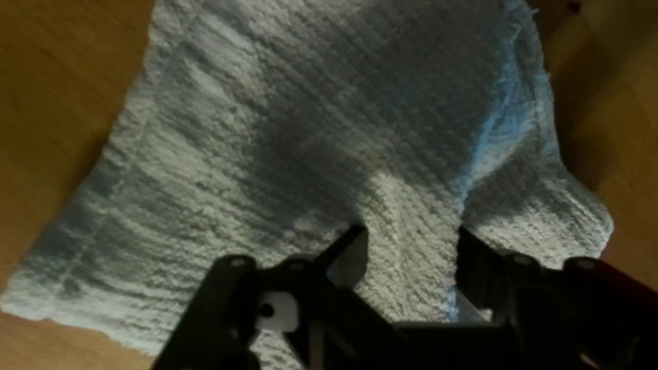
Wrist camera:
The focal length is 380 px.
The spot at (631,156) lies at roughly 178 millimetres from the camera.
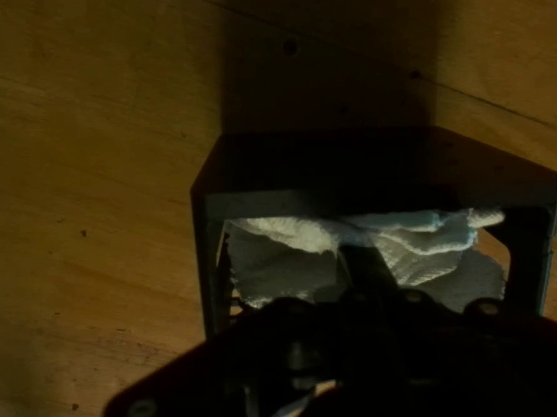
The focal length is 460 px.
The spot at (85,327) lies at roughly 332 millimetres from the camera.
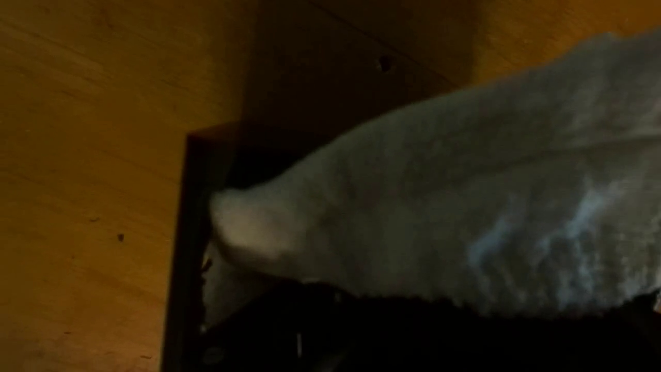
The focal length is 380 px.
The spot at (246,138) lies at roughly 215 millimetres from the camera.
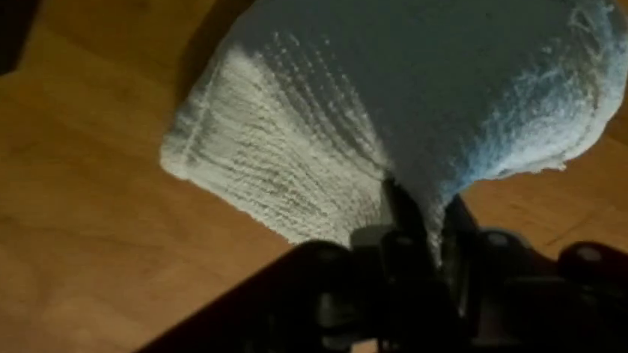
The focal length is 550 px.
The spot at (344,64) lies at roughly 166 millimetres from the camera.
